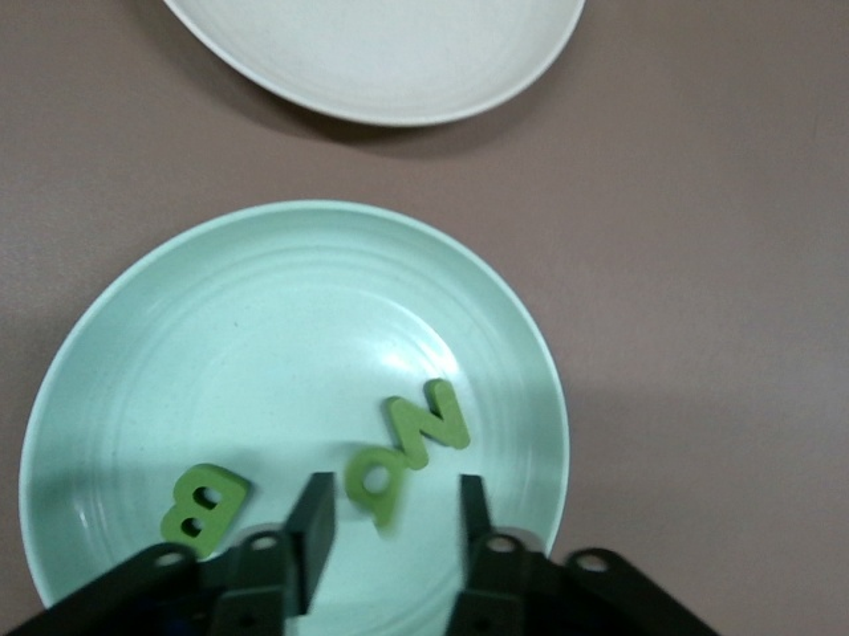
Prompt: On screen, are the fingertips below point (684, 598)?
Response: No.

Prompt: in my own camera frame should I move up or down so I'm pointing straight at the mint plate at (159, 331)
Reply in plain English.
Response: Up from the camera's view.

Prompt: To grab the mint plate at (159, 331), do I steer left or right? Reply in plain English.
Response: It's left for the mint plate at (159, 331).

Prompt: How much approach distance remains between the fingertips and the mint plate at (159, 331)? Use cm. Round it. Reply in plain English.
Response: It's 3 cm.

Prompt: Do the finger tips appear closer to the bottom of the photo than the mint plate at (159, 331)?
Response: Yes.

